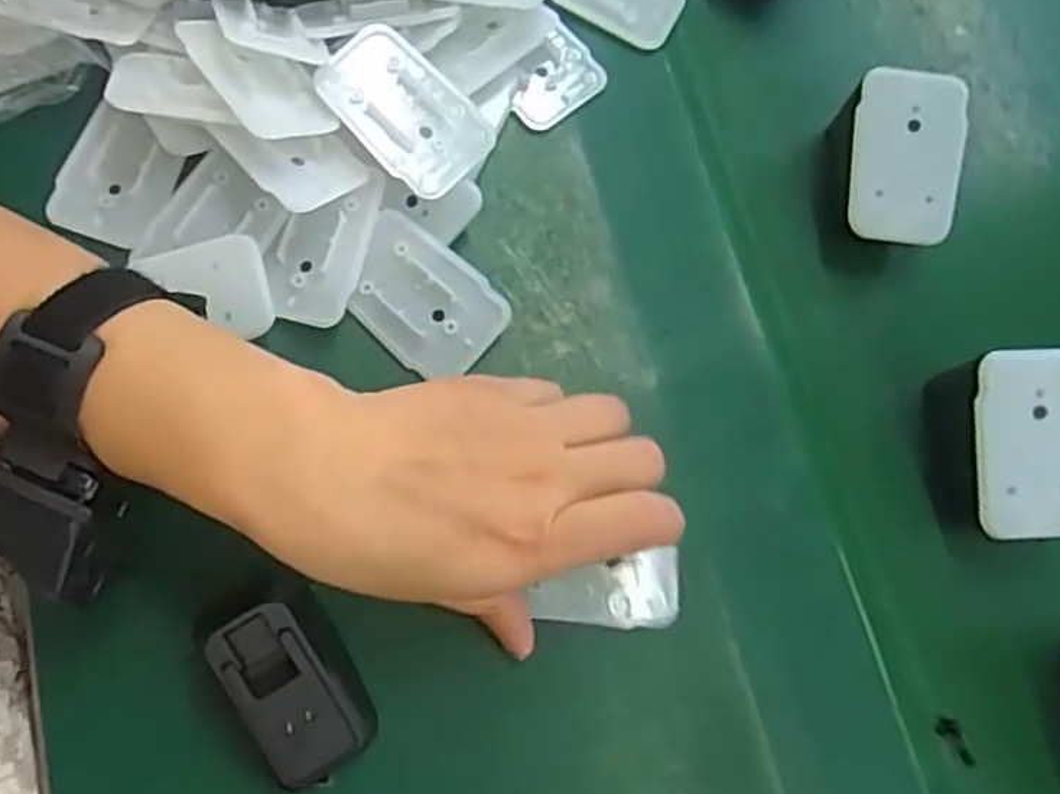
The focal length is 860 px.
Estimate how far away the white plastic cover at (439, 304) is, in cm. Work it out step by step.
Edges: (373, 228), (501, 334)
Actual size: about 6.6 cm
Size in the image = sqrt((501 - 373)^2 + (334 - 228)^2) = 166 px
Depth = focal length * actual size / size in the image = 860 * 6.6 / 166 = 34.2 cm
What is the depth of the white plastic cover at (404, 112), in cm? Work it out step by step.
Edges: (344, 45), (465, 178)
Actual size: about 7.1 cm
Size in the image = sqrt((465 - 344)^2 + (178 - 45)^2) = 180 px
Depth = focal length * actual size / size in the image = 860 * 7.1 / 180 = 33.9 cm
